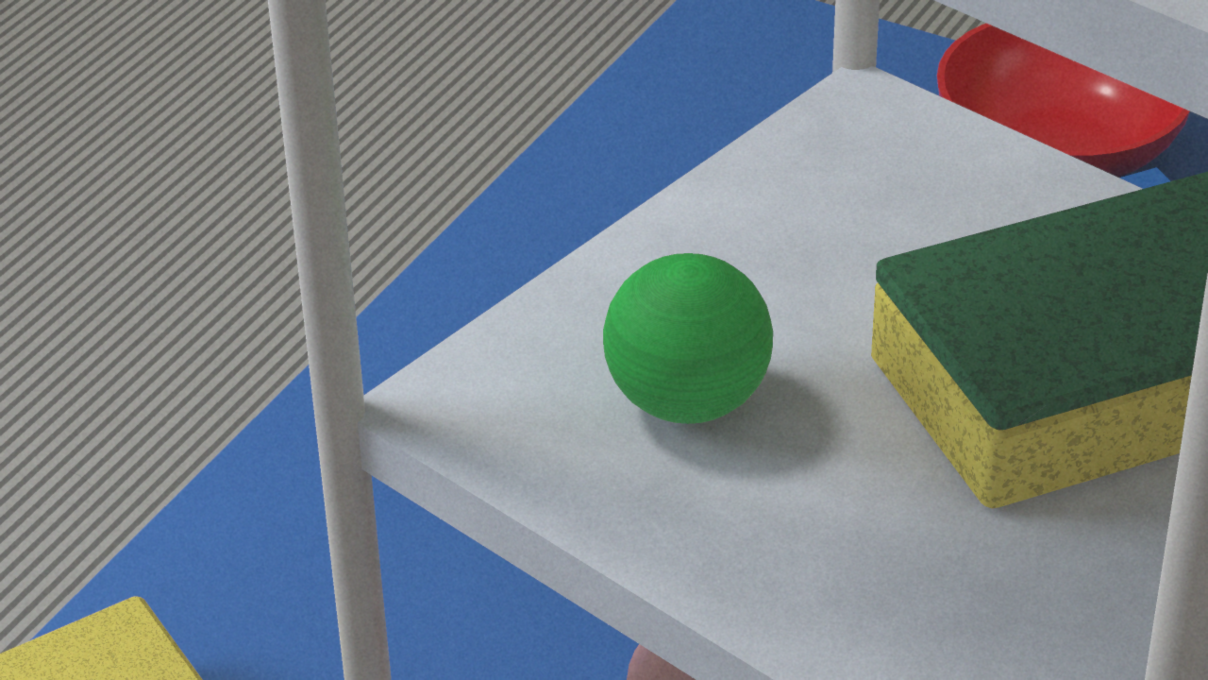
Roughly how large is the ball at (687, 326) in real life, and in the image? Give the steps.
True size ≈ 4.2 cm
Edges: (687, 253), (687, 423)
Size in pixels = 423 − 253 = 170 px
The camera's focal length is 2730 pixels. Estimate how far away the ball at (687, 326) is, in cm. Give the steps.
Depth = focal length × true size / size in pixels = 2730 × 4.2 / 170 = 67.4 cm
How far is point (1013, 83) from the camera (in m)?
1.195
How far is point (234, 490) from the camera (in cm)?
101.5
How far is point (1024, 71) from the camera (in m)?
1.197
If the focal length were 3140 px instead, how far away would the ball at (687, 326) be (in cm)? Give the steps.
Depth = focal length × true size / size in pixels = 3140 × 4.2 / 170 = 77.6 cm
